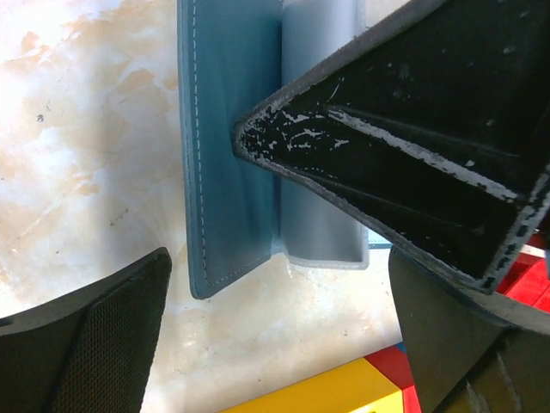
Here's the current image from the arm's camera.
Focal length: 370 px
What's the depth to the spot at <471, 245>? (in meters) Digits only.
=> 0.081
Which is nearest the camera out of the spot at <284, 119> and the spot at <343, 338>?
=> spot at <284, 119>
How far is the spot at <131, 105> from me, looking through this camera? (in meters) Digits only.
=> 0.144
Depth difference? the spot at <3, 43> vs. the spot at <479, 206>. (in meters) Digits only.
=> 0.048
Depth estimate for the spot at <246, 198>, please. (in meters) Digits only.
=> 0.129
